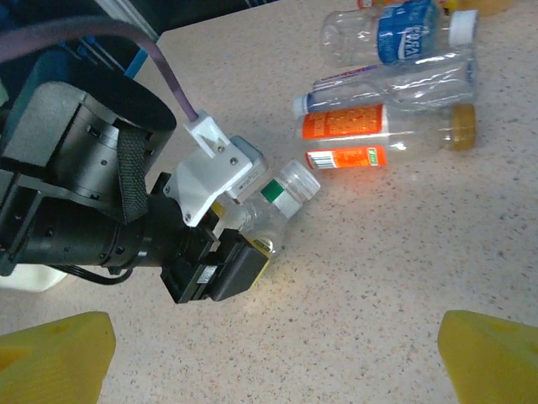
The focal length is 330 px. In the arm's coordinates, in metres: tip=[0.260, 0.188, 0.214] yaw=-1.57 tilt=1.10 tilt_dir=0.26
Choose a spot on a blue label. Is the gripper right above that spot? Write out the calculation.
Blue label: at (395, 34)
Spot straight below the gripper: (396, 382)
Offset right in the picture ~ 0.075 m
Offset up in the picture ~ 0.312 m
Picture right, in the arm's axes = (cos(yaw), sin(yaw)) = (cos(-1.57), sin(-1.57)) = (0.001, -1.000)
Picture up, in the arm's axes = (-sin(yaw), cos(yaw)) = (1.000, 0.001)
Move = offset right * picture right + offset up * picture up = 0.075 * (0.001, -1.000) + 0.312 * (1.000, 0.001) = (0.312, -0.075) m
New position = tip + move = (0.260, 0.188) + (0.312, -0.075) = (0.572, 0.113) m
Length of the move = sqrt(0.312**2 + (-0.075)**2) = 0.321 m
Lined up (within 0.02 m)? 0.321 >= 0.02, so no
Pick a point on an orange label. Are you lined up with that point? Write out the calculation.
Orange label: at (357, 122)
Spot straight below the gripper: (396, 382)
Offset right in the picture ~ 0.019 m, after correcting for the viewing angle (in raw pixels, the point is left of the landing spot)
Offset up in the picture ~ 0.204 m
Picture right, in the arm's axes = (cos(yaw), sin(yaw)) = (cos(-1.57), sin(-1.57)) = (0.001, -1.000)
Picture up, in the arm's axes = (-sin(yaw), cos(yaw)) = (1.000, 0.001)
Move = offset right * picture right + offset up * picture up = 0.019 * (0.001, -1.000) + 0.204 * (1.000, 0.001) = (0.204, -0.019) m
New position = tip + move = (0.260, 0.188) + (0.204, -0.019) = (0.464, 0.169) m
Length of the move = sqrt(0.204**2 + (-0.019)**2) = 0.205 m
Lined up (within 0.02 m)? 0.205 >= 0.02, so no
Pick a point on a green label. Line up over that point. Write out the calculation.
Green label: at (272, 191)
Spot straight below the gripper: (396, 382)
Offset right in the picture ~ -0.074 m
Offset up in the picture ~ 0.165 m
Picture right, in the arm's axes = (cos(yaw), sin(yaw)) = (cos(-1.57), sin(-1.57)) = (0.001, -1.000)
Picture up, in the arm's axes = (-sin(yaw), cos(yaw)) = (1.000, 0.001)
Move = offset right * picture right + offset up * picture up = -0.074 * (0.001, -1.000) + 0.165 * (1.000, 0.001) = (0.165, 0.074) m
New position = tip + move = (0.260, 0.188) + (0.165, 0.074) = (0.425, 0.262) m
Length of the move = sqrt(0.165**2 + 0.074**2) = 0.181 m
Lined up already (within 0.02 m)? 0.181 >= 0.02, so no
